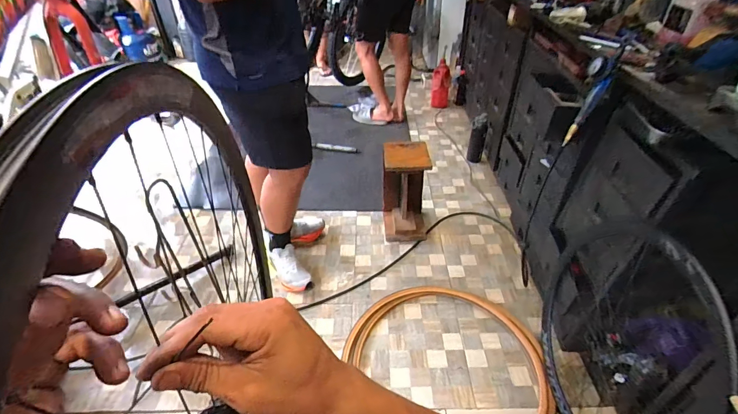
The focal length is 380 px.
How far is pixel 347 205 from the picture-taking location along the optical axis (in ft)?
7.074

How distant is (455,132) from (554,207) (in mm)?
1269

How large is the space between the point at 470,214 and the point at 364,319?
0.807m

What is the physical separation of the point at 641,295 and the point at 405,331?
0.736 meters

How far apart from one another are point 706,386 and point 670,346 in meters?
0.331

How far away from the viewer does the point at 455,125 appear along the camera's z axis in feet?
8.713

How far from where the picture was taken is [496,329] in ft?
4.505

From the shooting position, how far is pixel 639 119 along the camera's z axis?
968 millimetres

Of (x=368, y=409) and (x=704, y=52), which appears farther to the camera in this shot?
(x=704, y=52)

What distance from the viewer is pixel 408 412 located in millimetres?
314

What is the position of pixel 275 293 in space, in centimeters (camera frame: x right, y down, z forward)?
(-38.7, 35.8, 157.8)

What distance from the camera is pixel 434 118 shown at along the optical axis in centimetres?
274.3

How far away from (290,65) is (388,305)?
91.9 cm

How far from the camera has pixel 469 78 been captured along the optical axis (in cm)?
266.8

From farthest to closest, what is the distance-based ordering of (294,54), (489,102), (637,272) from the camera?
1. (489,102)
2. (294,54)
3. (637,272)

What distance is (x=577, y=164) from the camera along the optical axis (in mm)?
1260

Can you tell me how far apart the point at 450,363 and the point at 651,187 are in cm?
79.3

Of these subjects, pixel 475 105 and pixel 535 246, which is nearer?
pixel 535 246

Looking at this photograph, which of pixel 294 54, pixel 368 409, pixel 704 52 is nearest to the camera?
pixel 368 409

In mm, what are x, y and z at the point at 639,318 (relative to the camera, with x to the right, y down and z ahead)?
(772, 319, 1072)

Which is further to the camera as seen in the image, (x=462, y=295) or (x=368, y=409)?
(x=462, y=295)

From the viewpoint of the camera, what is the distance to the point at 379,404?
299 millimetres

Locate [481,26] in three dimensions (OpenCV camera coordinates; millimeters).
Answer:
(735, -1183, 2474)
